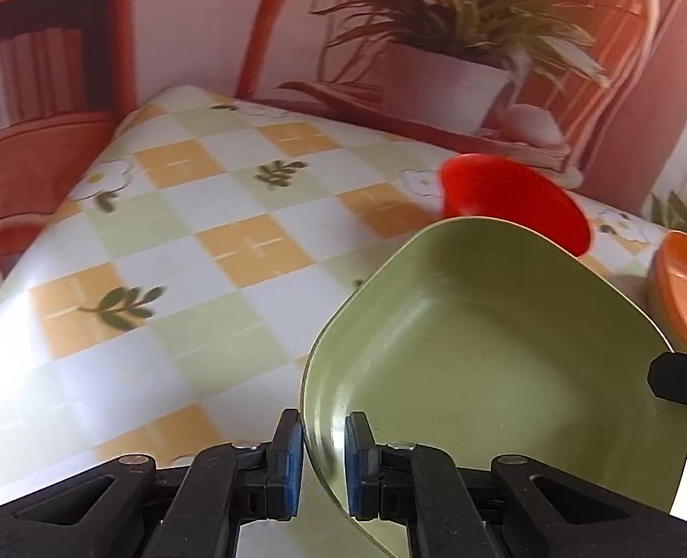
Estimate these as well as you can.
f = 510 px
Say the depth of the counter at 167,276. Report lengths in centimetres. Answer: Its depth is about 28.8 centimetres.
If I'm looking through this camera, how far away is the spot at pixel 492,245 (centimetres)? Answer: 21.7 centimetres.
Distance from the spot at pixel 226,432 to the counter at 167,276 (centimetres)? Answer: The distance is about 10.7 centimetres.
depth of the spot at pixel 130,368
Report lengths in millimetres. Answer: 239 millimetres.
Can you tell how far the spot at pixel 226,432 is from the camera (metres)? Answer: I'd say 0.227 metres.
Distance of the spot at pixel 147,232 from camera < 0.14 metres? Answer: No.
